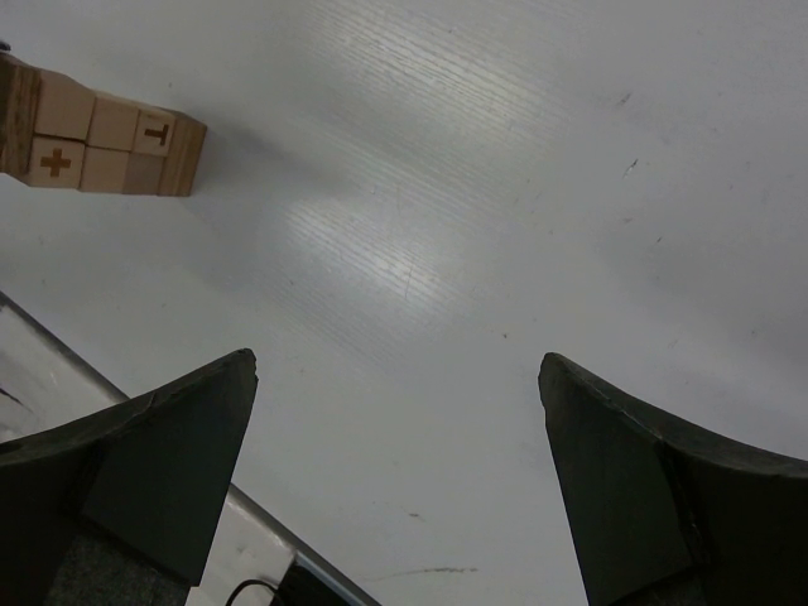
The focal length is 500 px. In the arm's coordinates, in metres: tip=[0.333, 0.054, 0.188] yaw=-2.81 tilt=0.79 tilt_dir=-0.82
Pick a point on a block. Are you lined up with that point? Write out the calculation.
Block: pixel (66, 101)
Where the gripper would land if lowered straight down: (514, 286)
Gap right in the picture ≈ -0.237 m
Gap up in the picture ≈ 0.107 m
Picture right, in the arm's axes = (cos(yaw), sin(yaw)) = (cos(-2.81), sin(-2.81)) = (-0.946, -0.326)
Picture up, in the arm's axes = (-sin(yaw), cos(yaw)) = (0.326, -0.946)
Move = gap right * picture right + gap up * picture up = -0.237 * (-0.946, -0.326) + 0.107 * (0.326, -0.946) = (0.259, -0.024) m
New position = tip + move = (0.333, 0.054) + (0.259, -0.024) = (0.592, 0.030) m
Distance to move = sqrt(0.259^2 + (-0.024)^2) = 0.260 m
Lined up (within 0.02 m)? 0.260 >= 0.02, so no
